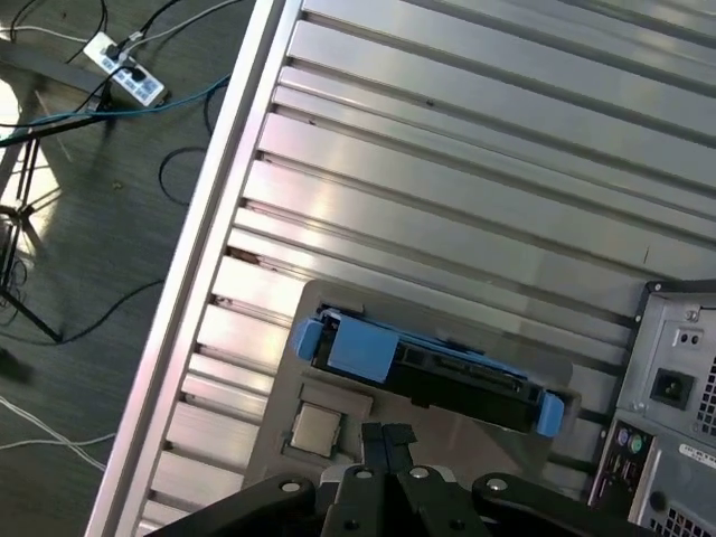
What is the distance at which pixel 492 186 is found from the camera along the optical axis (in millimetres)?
354

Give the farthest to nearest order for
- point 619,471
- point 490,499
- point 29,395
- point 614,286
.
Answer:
point 29,395, point 614,286, point 619,471, point 490,499

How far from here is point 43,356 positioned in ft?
3.873

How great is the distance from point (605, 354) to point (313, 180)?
0.270 m

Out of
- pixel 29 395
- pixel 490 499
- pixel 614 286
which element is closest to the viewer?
pixel 490 499

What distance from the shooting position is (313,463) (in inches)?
12.93

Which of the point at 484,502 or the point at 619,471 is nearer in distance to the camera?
the point at 484,502

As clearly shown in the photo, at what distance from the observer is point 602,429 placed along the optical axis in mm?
347

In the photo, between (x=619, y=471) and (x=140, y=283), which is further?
(x=140, y=283)

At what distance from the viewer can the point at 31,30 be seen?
1204mm

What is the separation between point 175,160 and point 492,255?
1.079 meters

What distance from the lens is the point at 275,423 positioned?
1.104 feet

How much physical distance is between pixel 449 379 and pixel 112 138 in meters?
1.293

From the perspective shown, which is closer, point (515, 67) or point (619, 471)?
point (619, 471)

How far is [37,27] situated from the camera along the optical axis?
1204mm

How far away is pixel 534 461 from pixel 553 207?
0.199 metres

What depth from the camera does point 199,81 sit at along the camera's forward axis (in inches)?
47.67

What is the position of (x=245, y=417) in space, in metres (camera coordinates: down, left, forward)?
(0.113, 0.086, 0.347)

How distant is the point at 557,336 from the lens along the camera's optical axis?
1.147 feet

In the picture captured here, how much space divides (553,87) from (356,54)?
6.40 inches

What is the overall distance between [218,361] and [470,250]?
21.7 centimetres

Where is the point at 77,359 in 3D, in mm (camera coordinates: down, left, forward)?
(232, 746, 1182)

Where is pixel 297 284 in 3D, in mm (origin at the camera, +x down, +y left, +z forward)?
(9, 46, 351)
